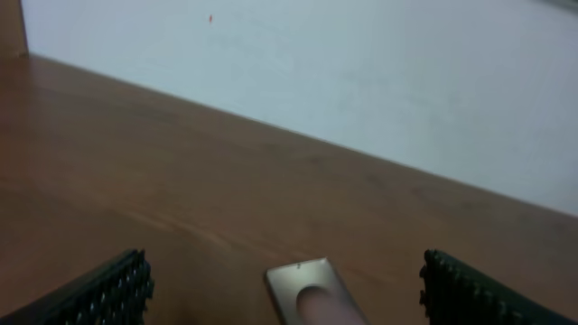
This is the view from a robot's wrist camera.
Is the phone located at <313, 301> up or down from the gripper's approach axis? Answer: down
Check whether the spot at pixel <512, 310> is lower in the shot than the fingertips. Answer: yes
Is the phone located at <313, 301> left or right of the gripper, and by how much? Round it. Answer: right by 2 cm
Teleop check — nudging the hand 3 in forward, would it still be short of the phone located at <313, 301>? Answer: yes
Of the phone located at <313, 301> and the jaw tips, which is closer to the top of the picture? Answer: the jaw tips
